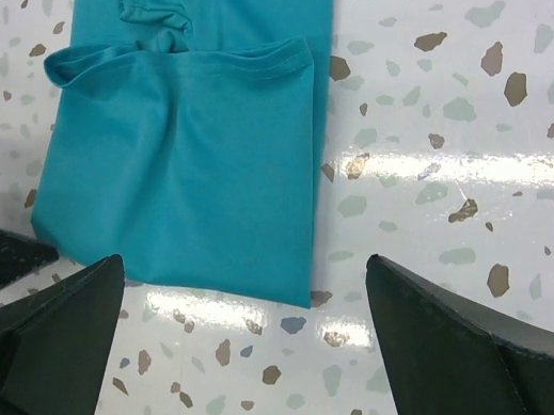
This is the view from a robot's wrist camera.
The TCP must translate sideways to align with the teal cloth seen at (186, 152), by 4 centimetres to the left.
The gripper's remaining advance to be level with the teal cloth seen at (186, 152) is 15 centimetres.
